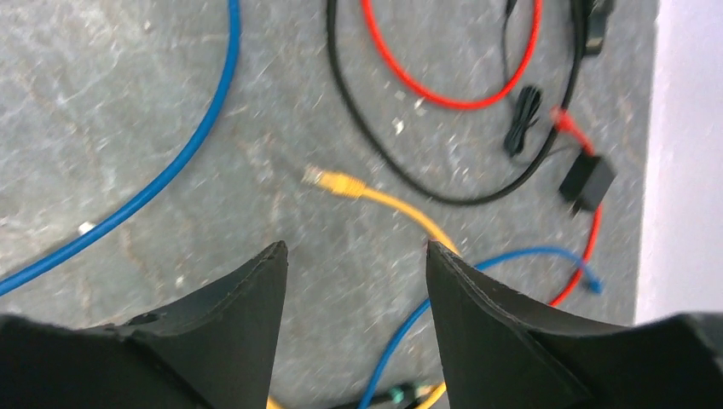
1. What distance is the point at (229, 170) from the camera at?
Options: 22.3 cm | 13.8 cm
22.3 cm
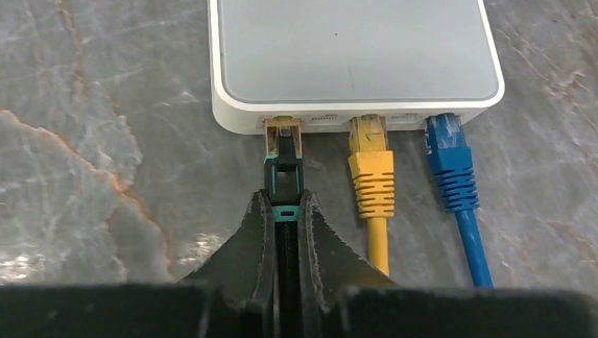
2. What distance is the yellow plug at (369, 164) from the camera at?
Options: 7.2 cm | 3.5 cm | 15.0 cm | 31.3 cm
15.0 cm
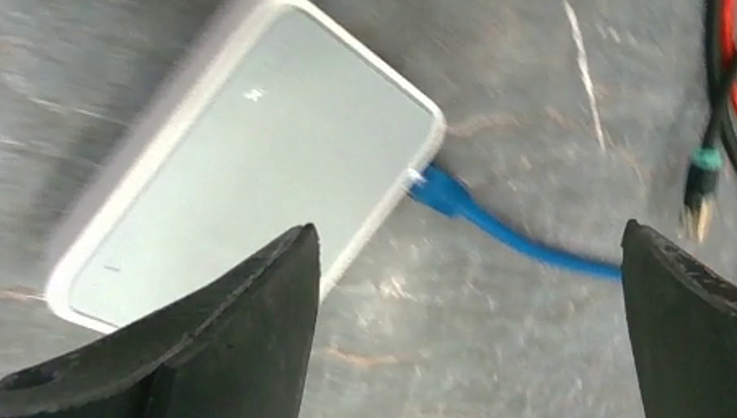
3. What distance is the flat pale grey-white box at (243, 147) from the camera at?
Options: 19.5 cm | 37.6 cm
19.5 cm
